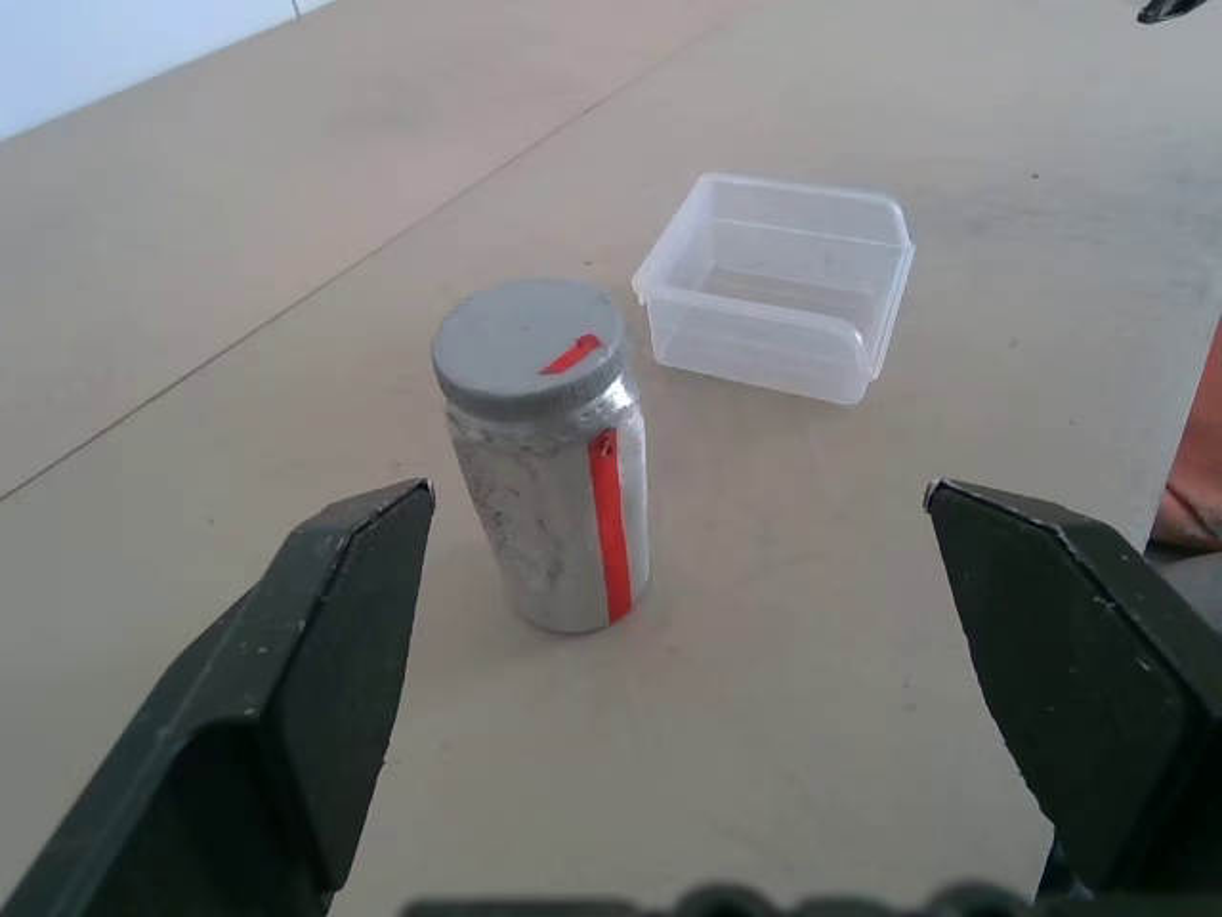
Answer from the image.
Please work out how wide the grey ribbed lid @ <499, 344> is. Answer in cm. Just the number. 4.7
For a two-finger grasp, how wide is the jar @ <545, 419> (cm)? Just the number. 4.9
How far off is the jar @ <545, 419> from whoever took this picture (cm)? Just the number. 18.0
